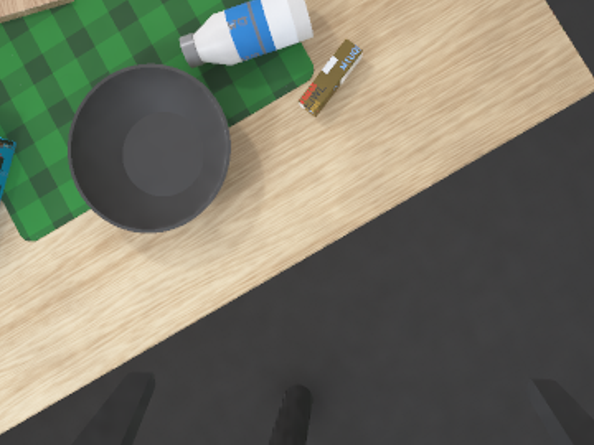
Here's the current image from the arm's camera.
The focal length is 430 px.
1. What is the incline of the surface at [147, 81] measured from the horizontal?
49 degrees
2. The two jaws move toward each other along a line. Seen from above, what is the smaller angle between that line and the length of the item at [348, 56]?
53 degrees
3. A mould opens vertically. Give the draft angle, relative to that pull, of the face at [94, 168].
45 degrees
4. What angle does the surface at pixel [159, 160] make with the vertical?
90 degrees
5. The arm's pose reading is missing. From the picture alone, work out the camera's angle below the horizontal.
84 degrees
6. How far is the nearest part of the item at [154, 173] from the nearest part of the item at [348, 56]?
7.3 cm
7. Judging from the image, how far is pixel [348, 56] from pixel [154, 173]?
22.8 cm
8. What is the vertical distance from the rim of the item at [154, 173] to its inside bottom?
3.5 cm
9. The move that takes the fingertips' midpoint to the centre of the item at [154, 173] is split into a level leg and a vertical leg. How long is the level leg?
21.0 cm
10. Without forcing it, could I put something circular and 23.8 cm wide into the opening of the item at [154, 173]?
no
